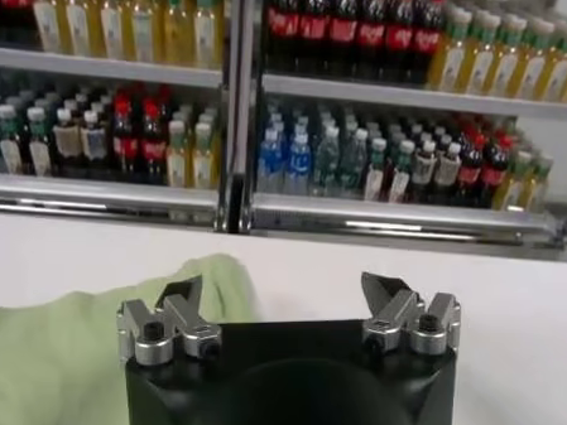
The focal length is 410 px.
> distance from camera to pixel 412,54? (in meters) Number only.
1.053
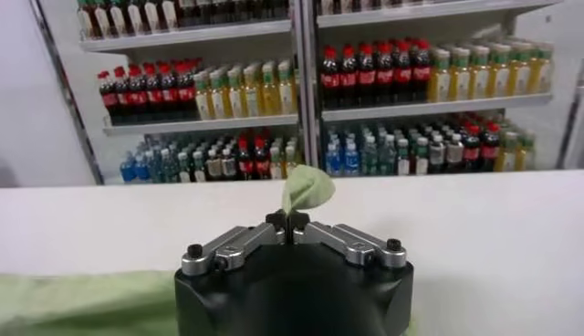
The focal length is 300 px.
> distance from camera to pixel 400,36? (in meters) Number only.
1.400
